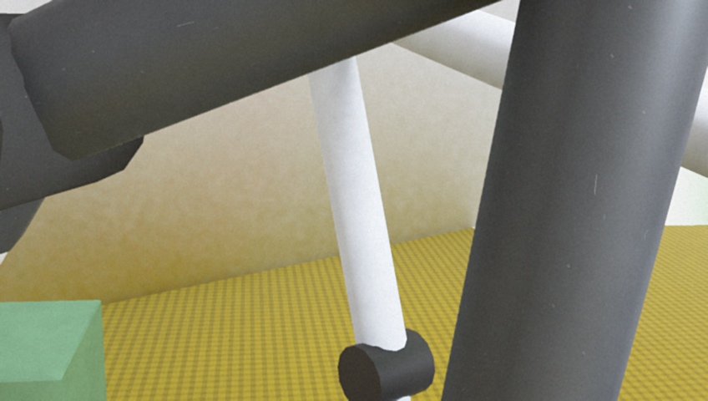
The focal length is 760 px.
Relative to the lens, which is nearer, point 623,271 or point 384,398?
point 623,271

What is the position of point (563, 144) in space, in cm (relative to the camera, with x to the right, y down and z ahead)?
(7.1, -1.9, 25.7)

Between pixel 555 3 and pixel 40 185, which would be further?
pixel 40 185

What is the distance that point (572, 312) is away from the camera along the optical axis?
0.27 meters

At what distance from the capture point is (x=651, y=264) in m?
0.28

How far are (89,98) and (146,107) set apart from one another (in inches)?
0.90

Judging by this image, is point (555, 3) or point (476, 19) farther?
point (476, 19)

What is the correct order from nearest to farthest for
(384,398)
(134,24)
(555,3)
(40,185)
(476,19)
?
(555,3), (134,24), (40,185), (476,19), (384,398)

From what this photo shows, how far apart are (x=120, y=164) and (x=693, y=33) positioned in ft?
0.91

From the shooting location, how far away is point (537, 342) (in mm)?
275

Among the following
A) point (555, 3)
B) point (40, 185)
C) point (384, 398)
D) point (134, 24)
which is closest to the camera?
point (555, 3)

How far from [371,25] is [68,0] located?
0.13 meters

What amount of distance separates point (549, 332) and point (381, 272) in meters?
0.37

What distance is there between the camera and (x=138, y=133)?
1.089 ft

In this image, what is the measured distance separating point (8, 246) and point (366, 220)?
12.33 inches

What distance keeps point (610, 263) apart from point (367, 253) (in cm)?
38.3

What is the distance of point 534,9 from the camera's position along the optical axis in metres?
0.26

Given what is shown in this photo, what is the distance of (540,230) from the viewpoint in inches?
10.49

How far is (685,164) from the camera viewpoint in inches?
16.40

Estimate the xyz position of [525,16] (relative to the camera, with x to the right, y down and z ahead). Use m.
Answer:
(0.060, -0.064, 0.267)

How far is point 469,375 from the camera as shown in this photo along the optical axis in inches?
11.61

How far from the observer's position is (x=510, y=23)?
507 millimetres

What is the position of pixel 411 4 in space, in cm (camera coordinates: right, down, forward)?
(2.0, -7.0, 27.2)
